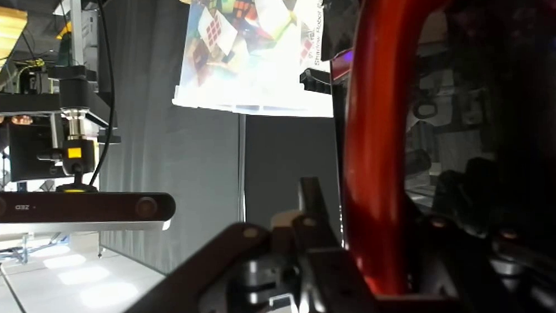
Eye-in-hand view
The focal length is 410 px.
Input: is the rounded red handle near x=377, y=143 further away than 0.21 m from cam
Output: no
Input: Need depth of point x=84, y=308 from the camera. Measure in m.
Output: 3.239 m
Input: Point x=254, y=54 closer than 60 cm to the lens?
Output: no
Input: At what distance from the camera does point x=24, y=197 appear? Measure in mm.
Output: 329 mm
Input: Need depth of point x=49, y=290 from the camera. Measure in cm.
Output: 348.2 cm
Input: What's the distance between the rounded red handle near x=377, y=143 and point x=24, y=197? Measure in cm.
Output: 30.8 cm
